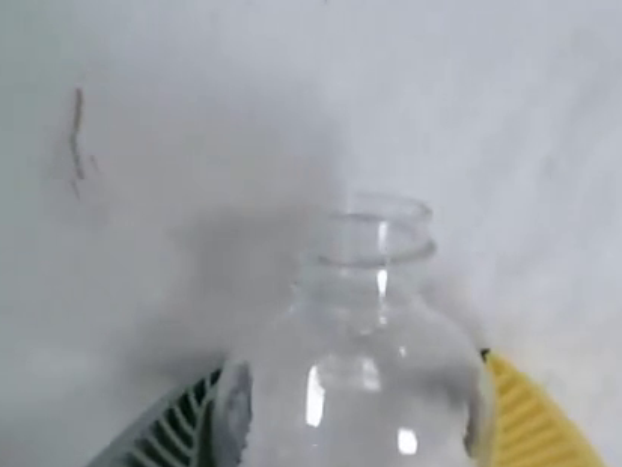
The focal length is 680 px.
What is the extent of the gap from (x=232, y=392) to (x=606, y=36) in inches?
3.69

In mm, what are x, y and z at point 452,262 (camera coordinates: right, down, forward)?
(27, 6, 128)

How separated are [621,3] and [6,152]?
0.111 meters

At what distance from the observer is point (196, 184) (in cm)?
12.7

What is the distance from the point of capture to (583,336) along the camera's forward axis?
12.9 centimetres

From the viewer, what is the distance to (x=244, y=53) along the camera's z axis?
122 mm

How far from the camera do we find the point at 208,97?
12.4 centimetres

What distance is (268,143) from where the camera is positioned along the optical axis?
0.125m

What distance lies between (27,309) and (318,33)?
0.076 m

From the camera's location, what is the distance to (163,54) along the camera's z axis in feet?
0.404

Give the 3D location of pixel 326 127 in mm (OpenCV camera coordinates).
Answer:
(3, -19, 124)

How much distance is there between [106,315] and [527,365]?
0.272ft

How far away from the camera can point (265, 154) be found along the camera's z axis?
0.126 metres

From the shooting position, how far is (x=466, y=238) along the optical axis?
12.7cm

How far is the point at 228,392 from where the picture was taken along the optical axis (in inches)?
5.20

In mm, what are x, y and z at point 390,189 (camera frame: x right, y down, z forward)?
(15, -8, 126)

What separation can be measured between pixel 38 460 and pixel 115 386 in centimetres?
2.4
